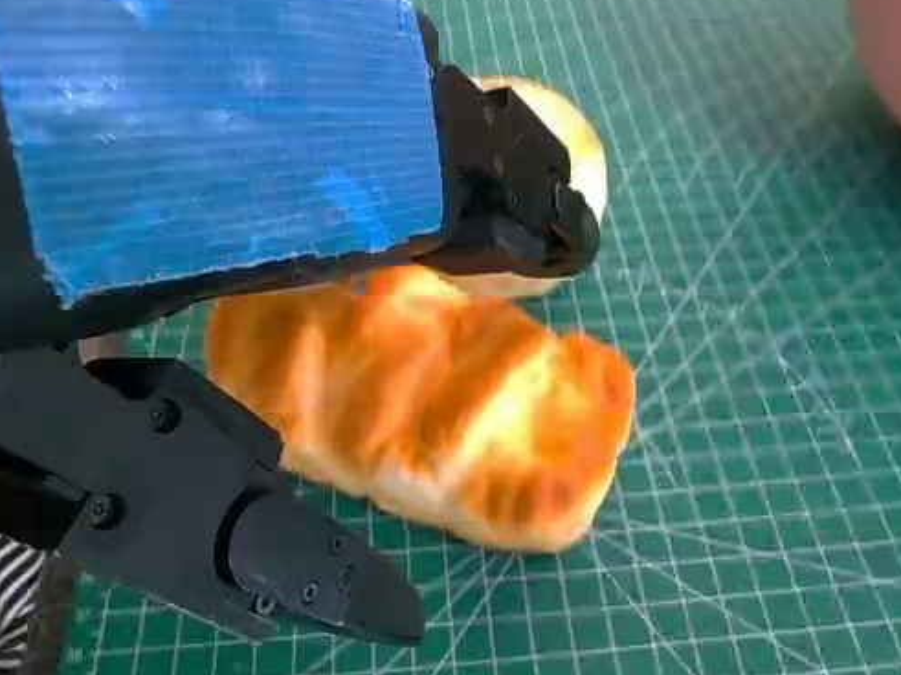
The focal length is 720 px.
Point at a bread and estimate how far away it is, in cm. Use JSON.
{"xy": [413, 395], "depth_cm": 16.5}
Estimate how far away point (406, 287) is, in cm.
17.5
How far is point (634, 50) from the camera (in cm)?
31.1
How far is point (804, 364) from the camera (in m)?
0.216
